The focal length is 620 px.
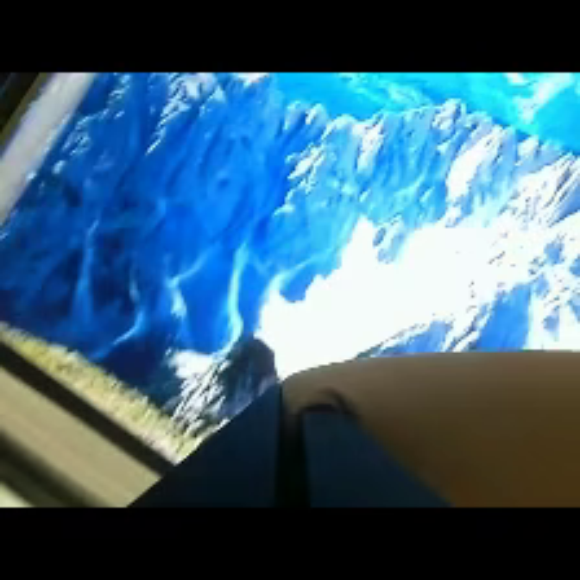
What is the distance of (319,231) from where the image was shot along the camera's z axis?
1.270ft

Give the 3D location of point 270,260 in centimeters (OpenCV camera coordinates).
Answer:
(0.0, -2.6, 39.1)

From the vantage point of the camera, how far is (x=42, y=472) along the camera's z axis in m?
0.409

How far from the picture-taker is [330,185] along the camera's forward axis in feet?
1.280

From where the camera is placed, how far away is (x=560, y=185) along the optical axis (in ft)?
1.182

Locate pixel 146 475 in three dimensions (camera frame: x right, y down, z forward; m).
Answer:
(-0.079, 0.111, 0.397)

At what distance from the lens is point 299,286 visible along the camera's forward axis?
1.263 ft

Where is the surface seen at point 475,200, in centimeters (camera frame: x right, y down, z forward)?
(12.1, -6.0, 36.9)

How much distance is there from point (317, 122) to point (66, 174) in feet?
0.580

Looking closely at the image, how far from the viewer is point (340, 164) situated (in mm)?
390

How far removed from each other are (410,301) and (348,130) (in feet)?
0.379

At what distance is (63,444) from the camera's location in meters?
0.413

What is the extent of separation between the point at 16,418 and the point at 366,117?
303 millimetres

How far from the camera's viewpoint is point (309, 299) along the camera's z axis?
384 mm

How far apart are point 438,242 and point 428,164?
0.049 meters

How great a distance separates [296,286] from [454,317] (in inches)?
3.76

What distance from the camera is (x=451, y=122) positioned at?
0.379 metres

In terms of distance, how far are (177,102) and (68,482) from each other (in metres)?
0.263
